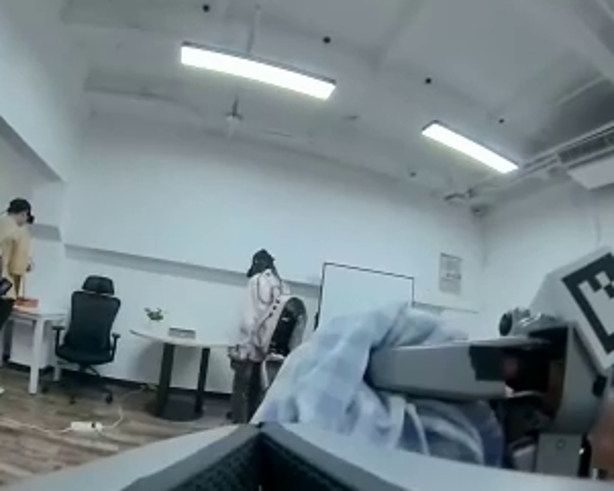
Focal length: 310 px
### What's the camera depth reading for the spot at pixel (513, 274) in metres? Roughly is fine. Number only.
3.7

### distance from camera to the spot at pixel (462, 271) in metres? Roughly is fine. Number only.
4.1

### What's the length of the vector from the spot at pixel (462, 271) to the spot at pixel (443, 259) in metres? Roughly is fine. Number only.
0.4

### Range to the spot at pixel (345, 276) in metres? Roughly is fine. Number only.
3.2

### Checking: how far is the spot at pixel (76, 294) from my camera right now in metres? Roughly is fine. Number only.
2.4

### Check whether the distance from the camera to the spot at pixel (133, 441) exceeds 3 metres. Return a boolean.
false

